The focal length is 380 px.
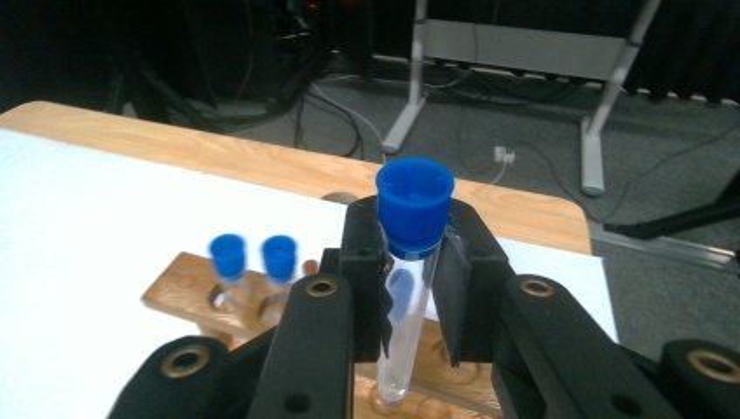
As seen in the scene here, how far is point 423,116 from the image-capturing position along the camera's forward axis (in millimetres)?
1734

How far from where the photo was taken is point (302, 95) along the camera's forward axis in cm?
190.0

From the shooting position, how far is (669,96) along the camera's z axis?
5.990ft

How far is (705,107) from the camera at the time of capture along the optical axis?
1.771 meters

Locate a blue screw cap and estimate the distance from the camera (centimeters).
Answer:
(416,205), 6.8 centimeters

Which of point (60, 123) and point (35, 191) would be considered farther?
point (60, 123)

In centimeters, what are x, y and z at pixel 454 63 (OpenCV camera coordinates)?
(46.1, -78.4, 204.8)

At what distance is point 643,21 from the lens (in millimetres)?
1241

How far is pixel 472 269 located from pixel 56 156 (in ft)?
1.787

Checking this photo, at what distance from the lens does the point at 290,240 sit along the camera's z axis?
178 millimetres

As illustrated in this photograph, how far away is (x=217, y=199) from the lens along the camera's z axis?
1.267 ft

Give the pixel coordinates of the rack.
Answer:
(201, 288)

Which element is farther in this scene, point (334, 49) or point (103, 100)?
point (334, 49)

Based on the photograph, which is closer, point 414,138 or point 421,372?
point 421,372

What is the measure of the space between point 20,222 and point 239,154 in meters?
0.224

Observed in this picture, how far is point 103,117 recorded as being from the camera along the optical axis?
1.796ft

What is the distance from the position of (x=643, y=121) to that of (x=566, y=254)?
70.26 inches

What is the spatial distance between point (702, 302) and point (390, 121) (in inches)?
49.52

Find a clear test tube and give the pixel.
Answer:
(411, 306)

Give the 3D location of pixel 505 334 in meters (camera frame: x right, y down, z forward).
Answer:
(0.025, 0.023, 0.071)
